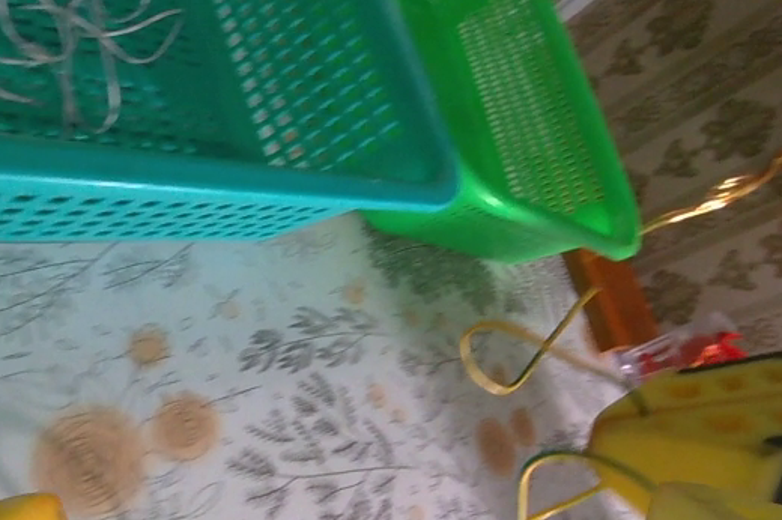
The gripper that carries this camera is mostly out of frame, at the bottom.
Could you work out how far sideways the hand has to go to line up with the teal basket seen at (284, 116)? Measure in millimetres. No need to be exact.
Around 36 millimeters left.
Please tell me the depth of the teal basket seen at (284, 116) as seen from the camera. Measure in millimetres. No need to be exact.
About 324 millimeters.
Need the vertical delta between the gripper's pointing axis and the teal basket seen at (284, 116) in tool coordinates. Measure in millimetres. No need to be exact.
Roughly 24 millimeters up.
